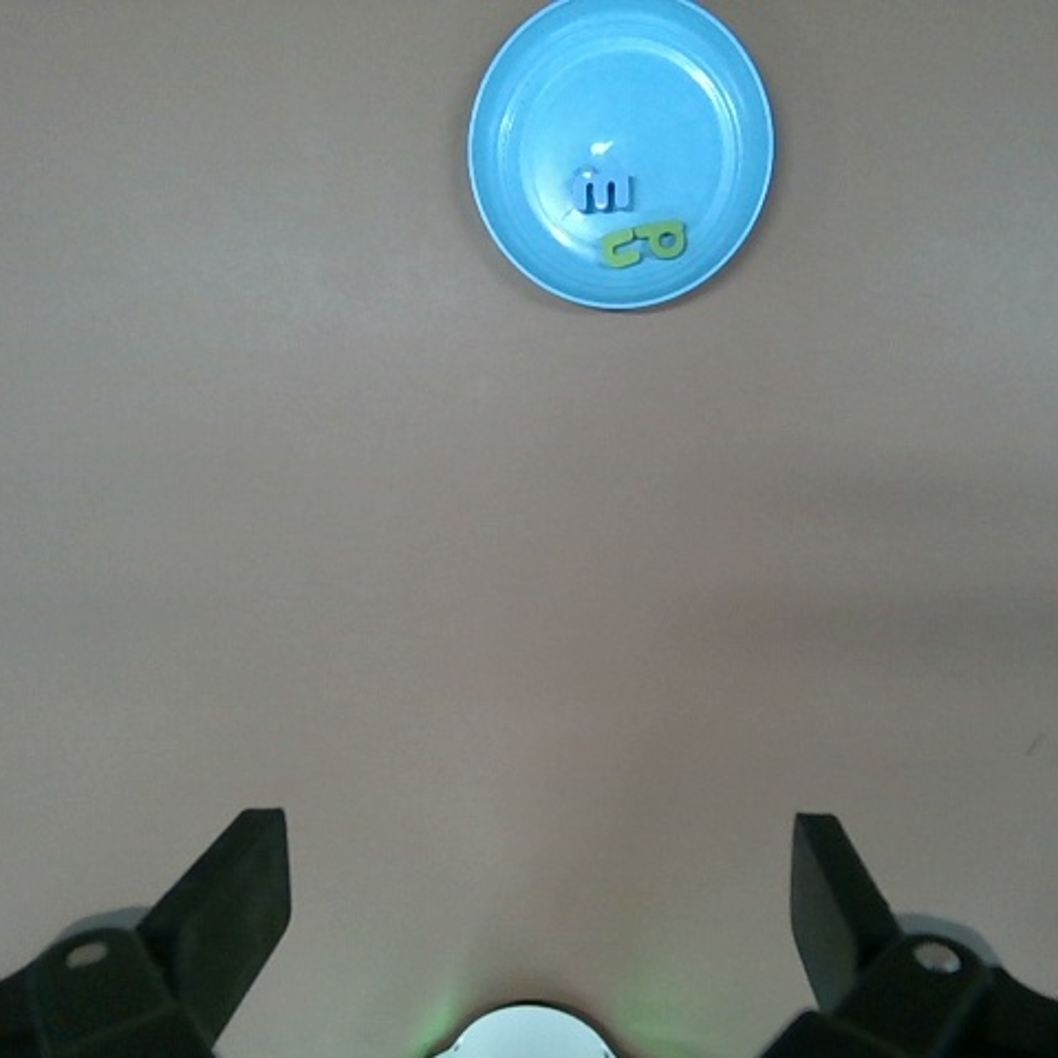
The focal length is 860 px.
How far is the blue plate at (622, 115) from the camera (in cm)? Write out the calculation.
Physical size ~ 19.8 cm
Edge pixels: (470, 154), (772, 154)
Size in the image = 772 - 470 = 302 px
Depth = focal length * physical size / size in the image = 860 * 19.8 / 302 = 56.4 cm
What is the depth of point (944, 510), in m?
0.618
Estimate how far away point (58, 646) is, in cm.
66.3
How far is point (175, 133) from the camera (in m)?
0.585
